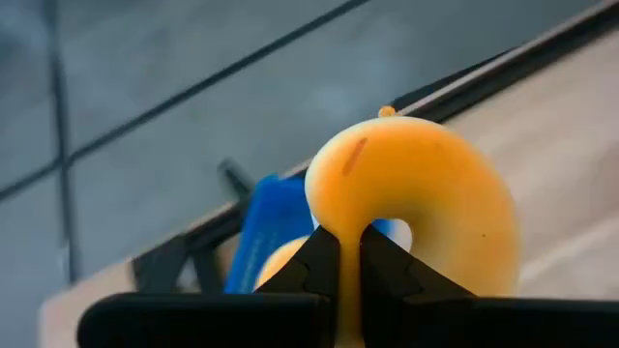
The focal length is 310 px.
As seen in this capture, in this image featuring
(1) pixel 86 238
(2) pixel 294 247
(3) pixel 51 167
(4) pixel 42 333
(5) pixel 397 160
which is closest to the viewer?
(5) pixel 397 160

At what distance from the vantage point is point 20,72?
6.768 ft

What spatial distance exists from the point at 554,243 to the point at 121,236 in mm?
1497

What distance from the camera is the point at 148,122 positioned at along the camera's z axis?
161.2cm

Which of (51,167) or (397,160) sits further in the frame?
(51,167)

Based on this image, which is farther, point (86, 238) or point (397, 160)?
point (86, 238)

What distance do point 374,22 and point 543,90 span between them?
1473 mm

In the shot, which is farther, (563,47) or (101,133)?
(101,133)

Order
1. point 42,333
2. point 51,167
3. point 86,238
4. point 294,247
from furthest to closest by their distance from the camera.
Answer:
point 51,167, point 86,238, point 42,333, point 294,247

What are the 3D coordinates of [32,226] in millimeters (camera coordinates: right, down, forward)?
(-1323, 234, 1463)

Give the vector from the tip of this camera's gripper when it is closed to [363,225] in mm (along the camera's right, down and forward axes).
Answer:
(5, -4, -14)

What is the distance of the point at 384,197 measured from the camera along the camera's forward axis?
9.9 centimetres

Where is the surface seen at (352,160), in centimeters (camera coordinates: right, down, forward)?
(1.3, -0.5, 9.8)

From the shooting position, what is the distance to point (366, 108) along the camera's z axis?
137.3 cm

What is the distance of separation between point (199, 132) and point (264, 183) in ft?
4.433

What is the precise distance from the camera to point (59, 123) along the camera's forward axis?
69.17 inches

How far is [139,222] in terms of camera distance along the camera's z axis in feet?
4.414

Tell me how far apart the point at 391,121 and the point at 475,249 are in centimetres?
4.9

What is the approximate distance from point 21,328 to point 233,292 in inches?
61.84

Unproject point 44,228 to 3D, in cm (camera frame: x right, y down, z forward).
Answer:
(-124.6, 23.9, 144.2)

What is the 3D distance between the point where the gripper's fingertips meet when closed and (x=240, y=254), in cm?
16.0

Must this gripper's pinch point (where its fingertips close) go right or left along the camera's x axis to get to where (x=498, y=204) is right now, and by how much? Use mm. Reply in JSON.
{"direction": "right", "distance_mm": 49}

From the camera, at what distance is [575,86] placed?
0.312 meters

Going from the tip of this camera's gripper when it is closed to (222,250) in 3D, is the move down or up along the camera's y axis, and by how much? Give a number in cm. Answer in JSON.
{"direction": "down", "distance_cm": 5.4}

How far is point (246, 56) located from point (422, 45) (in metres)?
0.902

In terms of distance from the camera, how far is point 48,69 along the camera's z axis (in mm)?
2019

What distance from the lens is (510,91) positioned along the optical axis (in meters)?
0.326
